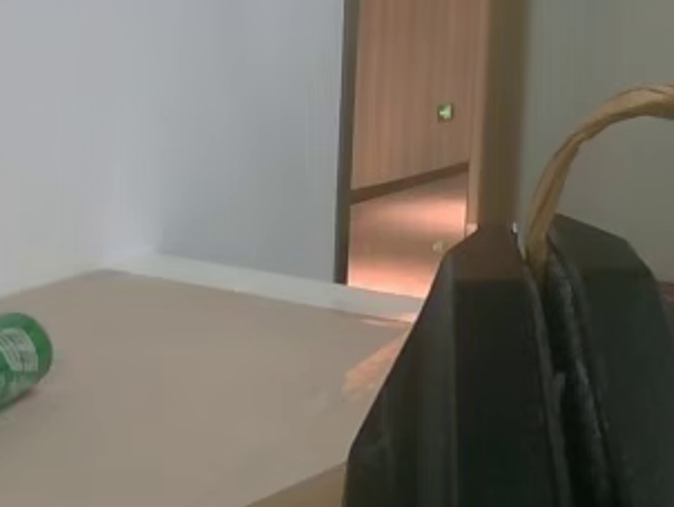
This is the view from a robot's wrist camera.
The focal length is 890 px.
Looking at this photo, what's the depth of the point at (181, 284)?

Roughly 0.917 metres

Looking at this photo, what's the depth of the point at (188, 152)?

Roughly 1.066 metres

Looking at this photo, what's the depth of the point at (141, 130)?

Roughly 0.989 metres

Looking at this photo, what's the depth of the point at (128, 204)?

Roughly 0.986 metres

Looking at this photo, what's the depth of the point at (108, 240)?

Roughly 0.968 metres

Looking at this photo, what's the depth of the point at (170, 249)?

Roughly 1.063 metres

